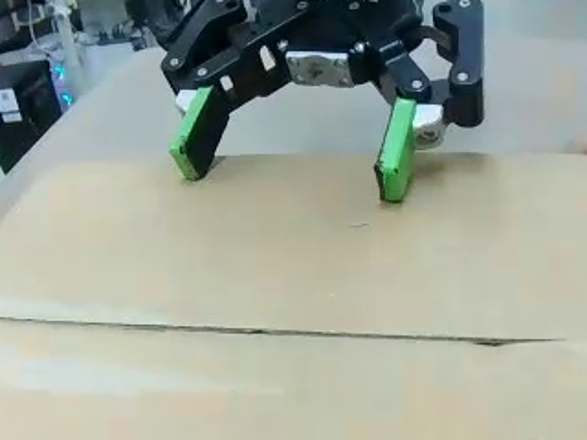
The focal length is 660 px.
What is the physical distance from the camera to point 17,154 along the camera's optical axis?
78.88 inches

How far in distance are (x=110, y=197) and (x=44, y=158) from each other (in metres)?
0.329

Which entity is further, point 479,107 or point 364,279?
point 479,107

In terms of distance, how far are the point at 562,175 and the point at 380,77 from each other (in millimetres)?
90

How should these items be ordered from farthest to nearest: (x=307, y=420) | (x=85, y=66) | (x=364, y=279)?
1. (x=85, y=66)
2. (x=364, y=279)
3. (x=307, y=420)

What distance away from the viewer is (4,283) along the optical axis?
0.798 feet

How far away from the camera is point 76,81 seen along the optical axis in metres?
2.195

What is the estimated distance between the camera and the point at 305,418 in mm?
176

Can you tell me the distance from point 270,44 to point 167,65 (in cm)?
5.0

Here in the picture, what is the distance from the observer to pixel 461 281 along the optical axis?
218 millimetres

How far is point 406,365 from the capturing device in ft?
0.619

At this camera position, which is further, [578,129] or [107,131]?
[107,131]

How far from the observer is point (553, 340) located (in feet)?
0.623

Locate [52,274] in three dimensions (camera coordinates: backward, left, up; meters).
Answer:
(-0.245, 0.093, -0.019)

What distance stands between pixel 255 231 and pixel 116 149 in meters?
0.356

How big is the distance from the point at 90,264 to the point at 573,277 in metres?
0.177

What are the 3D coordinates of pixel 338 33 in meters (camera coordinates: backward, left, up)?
(-0.299, -0.020, 0.086)

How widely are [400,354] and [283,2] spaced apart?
0.193 metres

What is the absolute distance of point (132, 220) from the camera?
0.887ft

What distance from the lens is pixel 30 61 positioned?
6.863 feet

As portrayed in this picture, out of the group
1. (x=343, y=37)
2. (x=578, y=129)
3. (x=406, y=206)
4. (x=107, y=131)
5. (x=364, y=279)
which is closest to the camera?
(x=364, y=279)

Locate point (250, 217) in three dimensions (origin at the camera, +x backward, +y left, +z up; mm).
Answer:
(-264, 17, 1)
